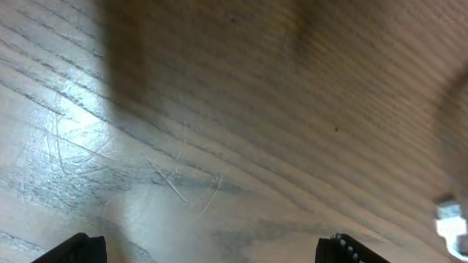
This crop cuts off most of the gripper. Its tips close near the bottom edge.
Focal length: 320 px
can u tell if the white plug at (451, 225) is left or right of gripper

right

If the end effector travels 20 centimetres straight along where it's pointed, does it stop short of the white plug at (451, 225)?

no

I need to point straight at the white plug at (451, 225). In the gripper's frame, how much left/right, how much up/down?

right 15.7 centimetres; down 6.9 centimetres

